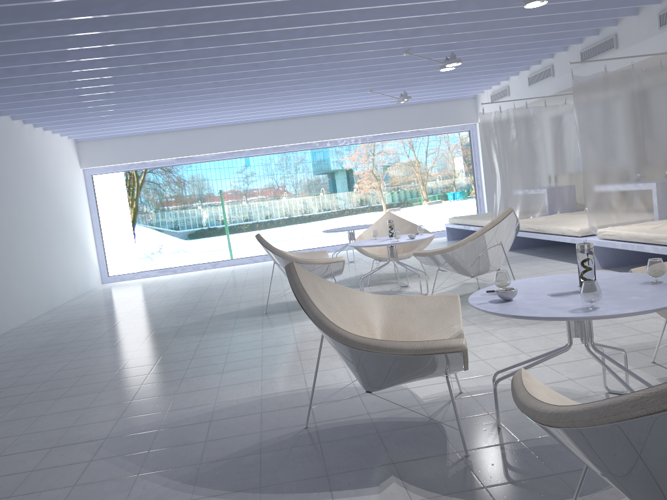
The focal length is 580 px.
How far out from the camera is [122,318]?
20.5ft

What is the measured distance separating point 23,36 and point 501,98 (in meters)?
7.19

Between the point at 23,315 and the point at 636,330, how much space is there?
6403 mm

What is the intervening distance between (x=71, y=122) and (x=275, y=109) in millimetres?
2924

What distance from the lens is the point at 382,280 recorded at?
6.52 meters

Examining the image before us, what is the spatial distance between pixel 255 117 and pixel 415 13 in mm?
5108

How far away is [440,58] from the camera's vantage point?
6773 mm

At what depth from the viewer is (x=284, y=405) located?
116 inches

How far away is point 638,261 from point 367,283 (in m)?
2.73

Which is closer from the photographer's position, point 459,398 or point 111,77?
point 459,398

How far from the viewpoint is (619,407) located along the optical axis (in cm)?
109

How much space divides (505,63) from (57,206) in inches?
260

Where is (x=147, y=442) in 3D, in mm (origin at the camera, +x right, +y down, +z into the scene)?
(-862, 892, 2678)

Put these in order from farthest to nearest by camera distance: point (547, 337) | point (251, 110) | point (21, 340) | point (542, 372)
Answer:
point (251, 110) > point (21, 340) > point (547, 337) > point (542, 372)

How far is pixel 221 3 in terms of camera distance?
4.08 metres

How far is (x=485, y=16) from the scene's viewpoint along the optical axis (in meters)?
5.38

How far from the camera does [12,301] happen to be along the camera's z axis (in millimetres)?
6571

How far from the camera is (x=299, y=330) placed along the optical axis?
458cm

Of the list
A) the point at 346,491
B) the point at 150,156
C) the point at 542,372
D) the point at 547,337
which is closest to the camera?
the point at 346,491

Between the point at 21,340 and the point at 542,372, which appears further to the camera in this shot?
the point at 21,340

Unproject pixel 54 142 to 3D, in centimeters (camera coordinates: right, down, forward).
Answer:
(-417, -160, 864)

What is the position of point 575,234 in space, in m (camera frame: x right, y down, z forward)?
(2.42, -0.15, 5.77)

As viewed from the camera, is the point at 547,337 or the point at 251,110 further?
the point at 251,110
